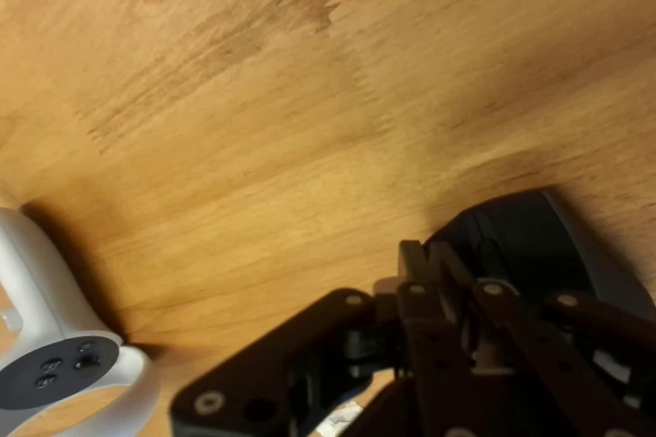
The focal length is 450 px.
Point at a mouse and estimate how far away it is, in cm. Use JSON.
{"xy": [525, 243], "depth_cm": 15.9}
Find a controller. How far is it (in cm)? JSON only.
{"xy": [68, 359], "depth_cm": 25.3}
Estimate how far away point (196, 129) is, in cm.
19.7
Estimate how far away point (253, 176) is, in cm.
20.0
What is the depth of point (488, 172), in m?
0.17
